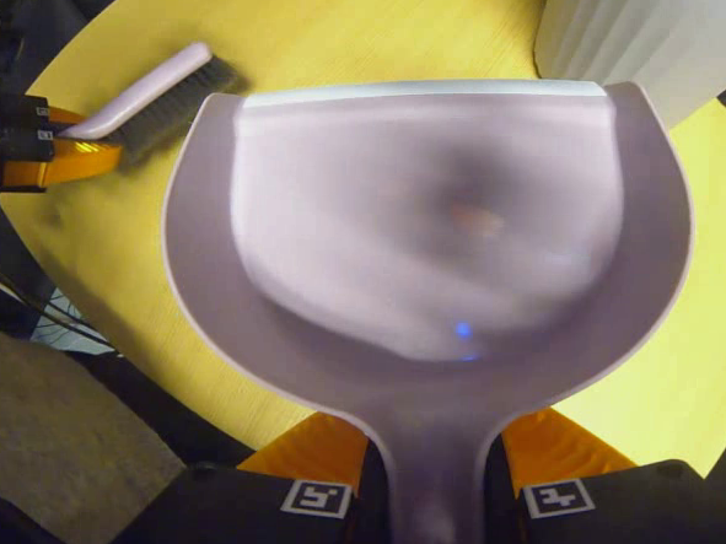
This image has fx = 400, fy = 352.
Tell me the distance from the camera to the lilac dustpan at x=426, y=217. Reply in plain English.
Looking through the camera, the lilac dustpan at x=426, y=217 is about 163 millimetres away.

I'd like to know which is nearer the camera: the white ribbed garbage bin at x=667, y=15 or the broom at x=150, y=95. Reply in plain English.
From the camera's viewpoint, the closer of the white ribbed garbage bin at x=667, y=15 and the broom at x=150, y=95 is the white ribbed garbage bin.

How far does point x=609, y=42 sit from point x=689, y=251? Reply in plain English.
Point x=689, y=251 and point x=609, y=42 are 215 millimetres apart.

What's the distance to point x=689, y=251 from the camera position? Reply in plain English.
Point x=689, y=251 lies at roughly 96 millimetres from the camera.

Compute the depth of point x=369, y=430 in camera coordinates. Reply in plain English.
From the look of it, point x=369, y=430 is 113 millimetres from the camera.

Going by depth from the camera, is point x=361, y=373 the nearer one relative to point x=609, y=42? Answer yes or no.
Yes.

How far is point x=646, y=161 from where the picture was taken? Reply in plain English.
Along the camera's viewing axis, point x=646, y=161 is 123 millimetres out.

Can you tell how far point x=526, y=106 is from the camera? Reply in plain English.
In this image, the depth of point x=526, y=106 is roughly 145 millimetres.

